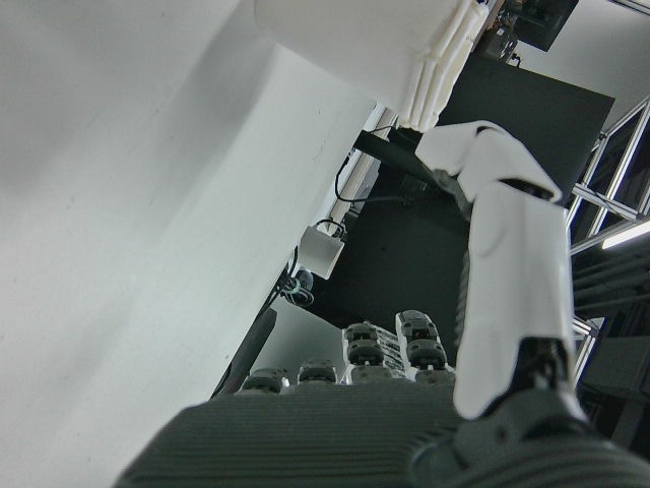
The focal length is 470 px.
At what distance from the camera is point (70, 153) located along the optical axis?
0.194m

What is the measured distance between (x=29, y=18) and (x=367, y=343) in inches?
7.00

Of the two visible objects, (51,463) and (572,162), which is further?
(572,162)

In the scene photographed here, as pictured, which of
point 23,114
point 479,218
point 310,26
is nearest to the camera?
point 479,218

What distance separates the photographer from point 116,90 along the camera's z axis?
20.1 centimetres

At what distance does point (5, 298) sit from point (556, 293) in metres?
0.210

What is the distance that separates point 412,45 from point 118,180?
0.158 meters

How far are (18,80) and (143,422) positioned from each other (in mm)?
344

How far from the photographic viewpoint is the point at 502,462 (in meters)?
0.080

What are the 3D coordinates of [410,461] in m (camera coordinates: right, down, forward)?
(0.016, 0.041, 0.090)

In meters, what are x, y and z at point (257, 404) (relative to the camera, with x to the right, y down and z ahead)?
(-0.016, 0.035, 0.107)

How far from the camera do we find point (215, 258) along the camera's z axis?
395 millimetres

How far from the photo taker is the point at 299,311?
0.972 metres

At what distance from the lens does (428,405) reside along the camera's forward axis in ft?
0.343

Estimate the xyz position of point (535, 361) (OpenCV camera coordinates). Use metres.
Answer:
(0.042, 0.023, 0.094)

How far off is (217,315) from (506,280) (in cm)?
40.3

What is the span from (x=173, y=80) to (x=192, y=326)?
0.246 m

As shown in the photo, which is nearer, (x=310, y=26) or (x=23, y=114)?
(x=23, y=114)

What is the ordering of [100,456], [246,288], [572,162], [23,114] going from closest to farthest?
[23,114]
[100,456]
[246,288]
[572,162]

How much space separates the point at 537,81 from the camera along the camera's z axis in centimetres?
83.2

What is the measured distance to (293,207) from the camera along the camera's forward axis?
536mm

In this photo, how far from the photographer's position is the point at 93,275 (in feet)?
0.818

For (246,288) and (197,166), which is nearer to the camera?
(197,166)
